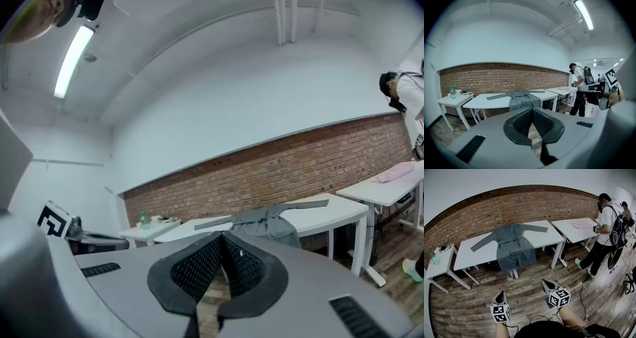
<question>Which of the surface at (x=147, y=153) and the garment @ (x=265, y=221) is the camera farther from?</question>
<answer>The surface at (x=147, y=153)</answer>
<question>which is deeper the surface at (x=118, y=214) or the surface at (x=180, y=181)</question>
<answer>The surface at (x=118, y=214)</answer>
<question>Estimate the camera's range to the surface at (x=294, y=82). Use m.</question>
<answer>~0.95 m</answer>
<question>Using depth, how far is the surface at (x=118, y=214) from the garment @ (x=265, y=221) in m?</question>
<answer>~2.87 m</answer>
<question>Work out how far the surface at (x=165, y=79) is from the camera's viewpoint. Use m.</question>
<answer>~1.74 m</answer>
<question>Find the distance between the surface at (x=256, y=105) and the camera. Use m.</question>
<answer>~1.12 m</answer>
